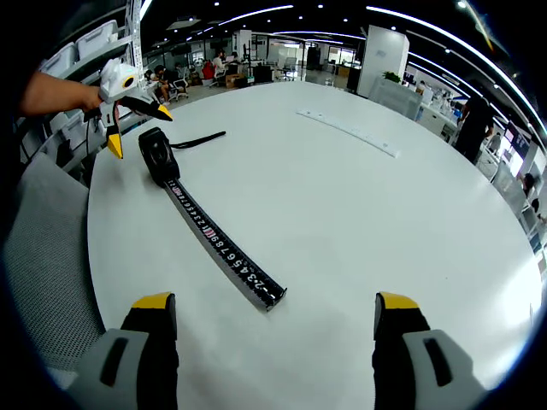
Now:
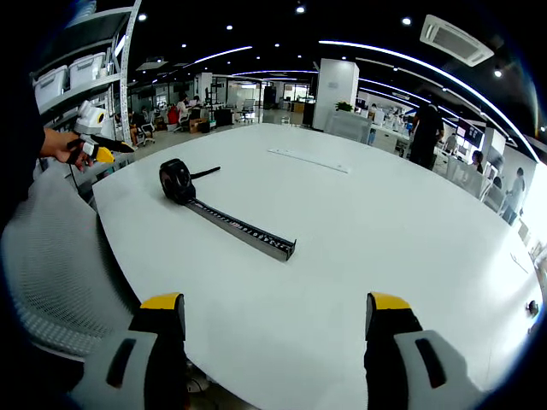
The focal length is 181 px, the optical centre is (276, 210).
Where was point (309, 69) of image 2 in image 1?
[356, 34]
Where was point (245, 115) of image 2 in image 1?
[286, 73]
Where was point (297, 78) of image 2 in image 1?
[342, 42]
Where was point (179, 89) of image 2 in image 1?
[216, 45]
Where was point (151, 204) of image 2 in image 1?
[133, 183]
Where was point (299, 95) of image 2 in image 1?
[345, 59]
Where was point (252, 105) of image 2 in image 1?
[294, 64]
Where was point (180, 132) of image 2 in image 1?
[216, 87]
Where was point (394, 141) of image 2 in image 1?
[441, 124]
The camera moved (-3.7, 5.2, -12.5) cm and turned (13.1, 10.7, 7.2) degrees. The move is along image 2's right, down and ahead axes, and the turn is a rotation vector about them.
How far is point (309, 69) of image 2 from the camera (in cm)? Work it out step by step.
In image 1: (356, 34)
Lens distortion: too large to triangulate
Estimated depth ~ 471.1 cm
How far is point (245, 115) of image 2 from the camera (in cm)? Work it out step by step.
In image 1: (286, 73)
Lens distortion: too large to triangulate
Estimated depth ~ 503.2 cm
